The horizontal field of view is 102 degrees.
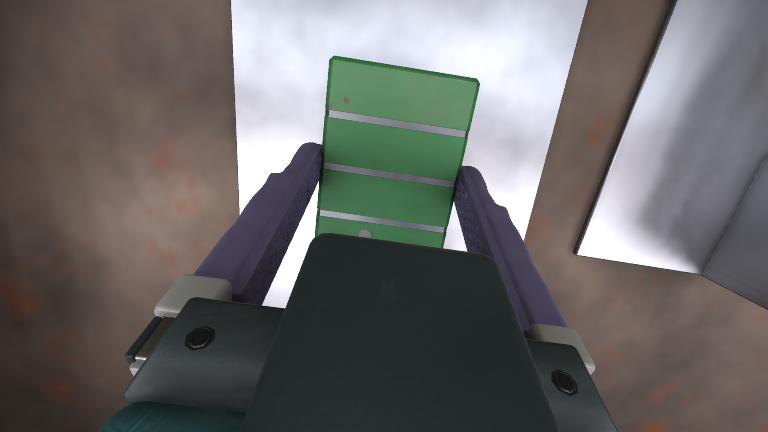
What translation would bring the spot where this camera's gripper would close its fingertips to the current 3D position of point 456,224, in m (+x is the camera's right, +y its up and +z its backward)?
(0.047, -0.031, -0.050)

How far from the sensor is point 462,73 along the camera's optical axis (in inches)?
7.36

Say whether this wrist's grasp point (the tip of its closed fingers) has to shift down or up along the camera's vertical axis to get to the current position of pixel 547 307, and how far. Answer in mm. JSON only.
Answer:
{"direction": "down", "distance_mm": 51}

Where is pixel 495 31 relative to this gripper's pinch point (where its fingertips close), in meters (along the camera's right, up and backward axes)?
(0.061, 0.081, -0.013)

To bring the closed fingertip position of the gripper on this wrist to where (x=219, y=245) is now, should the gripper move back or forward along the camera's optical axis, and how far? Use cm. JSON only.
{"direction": "back", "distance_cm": 7.7}

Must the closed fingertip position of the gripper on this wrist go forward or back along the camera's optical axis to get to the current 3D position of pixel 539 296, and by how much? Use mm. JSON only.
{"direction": "back", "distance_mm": 76}

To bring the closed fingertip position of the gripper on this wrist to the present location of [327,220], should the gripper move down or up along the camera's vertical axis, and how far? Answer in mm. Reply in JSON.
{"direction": "down", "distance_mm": 27}

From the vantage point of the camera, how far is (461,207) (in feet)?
0.487

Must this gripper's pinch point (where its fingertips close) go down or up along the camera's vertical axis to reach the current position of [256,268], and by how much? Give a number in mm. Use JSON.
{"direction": "down", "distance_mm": 39}

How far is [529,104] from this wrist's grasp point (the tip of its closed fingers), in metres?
0.100

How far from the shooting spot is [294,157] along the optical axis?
0.473ft

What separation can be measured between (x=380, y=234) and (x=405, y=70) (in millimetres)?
81

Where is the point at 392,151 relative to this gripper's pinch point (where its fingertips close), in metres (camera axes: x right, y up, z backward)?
(0.001, 0.007, 0.013)

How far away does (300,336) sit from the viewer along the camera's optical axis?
0.035m

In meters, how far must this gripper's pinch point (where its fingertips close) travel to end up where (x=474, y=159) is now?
0.067

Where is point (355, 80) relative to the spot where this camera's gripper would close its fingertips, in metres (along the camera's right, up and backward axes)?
(-0.016, 0.037, 0.023)

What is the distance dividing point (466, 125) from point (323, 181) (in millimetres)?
75

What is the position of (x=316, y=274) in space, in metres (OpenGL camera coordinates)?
(-0.009, -0.008, -0.043)

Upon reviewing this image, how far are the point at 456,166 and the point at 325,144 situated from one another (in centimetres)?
6.5

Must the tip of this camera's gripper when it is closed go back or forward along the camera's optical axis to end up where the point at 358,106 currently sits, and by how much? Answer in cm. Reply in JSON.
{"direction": "back", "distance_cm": 2.0}
